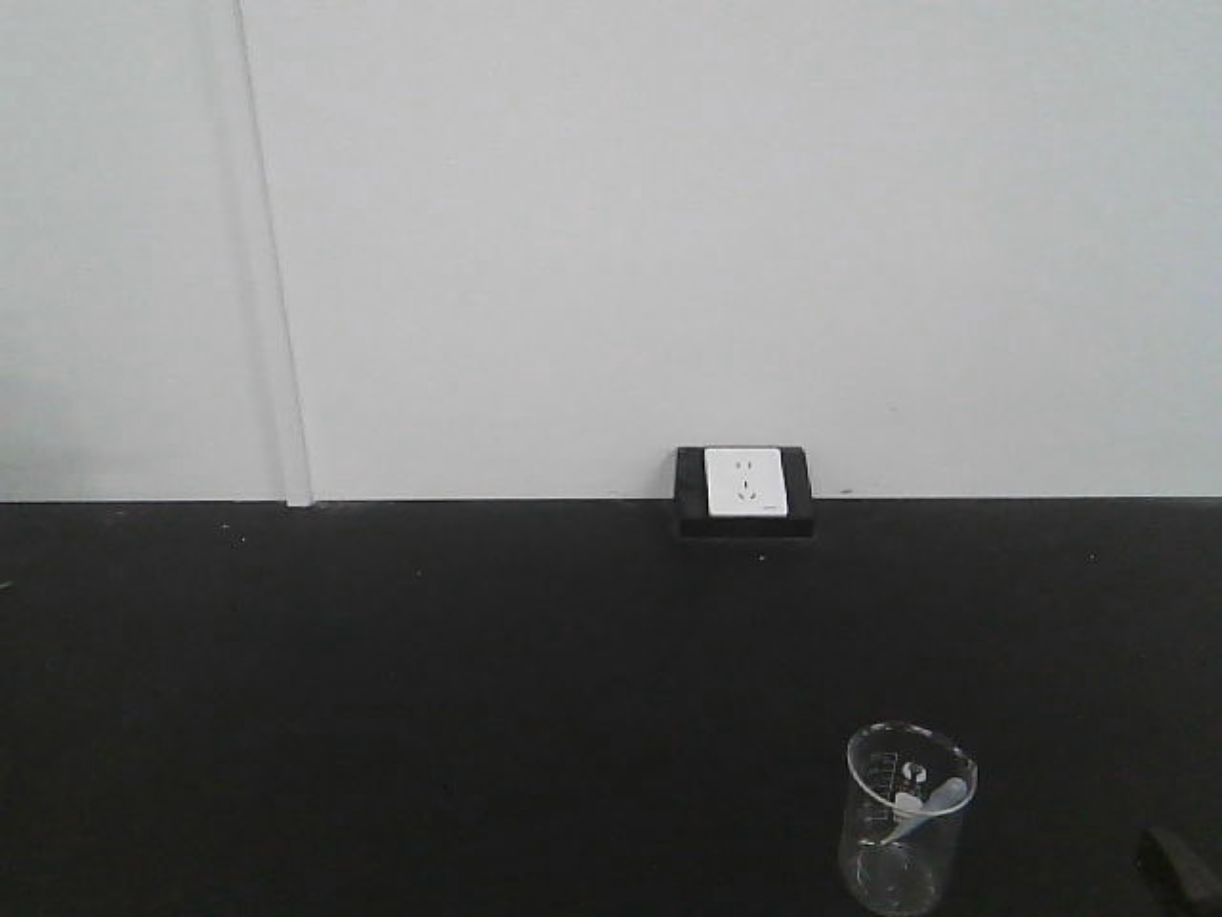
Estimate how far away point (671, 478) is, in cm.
109.7
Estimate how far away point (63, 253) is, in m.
0.97
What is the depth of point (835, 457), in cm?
108.5
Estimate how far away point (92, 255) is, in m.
0.98
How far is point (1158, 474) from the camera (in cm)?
110.0
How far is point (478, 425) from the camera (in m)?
1.06
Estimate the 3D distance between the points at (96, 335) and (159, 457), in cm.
15.5
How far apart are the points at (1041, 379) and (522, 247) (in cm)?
59.4
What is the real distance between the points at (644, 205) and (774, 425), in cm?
28.6
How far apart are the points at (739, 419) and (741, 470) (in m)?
0.06
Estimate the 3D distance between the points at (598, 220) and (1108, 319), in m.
0.56
